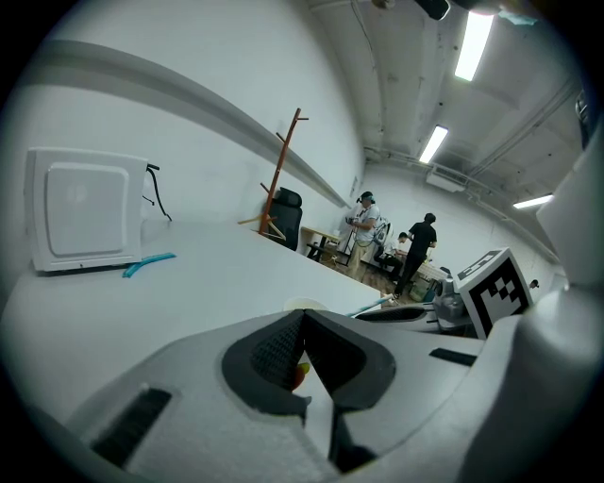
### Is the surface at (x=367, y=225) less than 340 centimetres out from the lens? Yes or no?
Yes

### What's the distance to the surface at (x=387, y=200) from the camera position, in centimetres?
About 366.9 centimetres

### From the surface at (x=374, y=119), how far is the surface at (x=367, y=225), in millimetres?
About 2105 millimetres

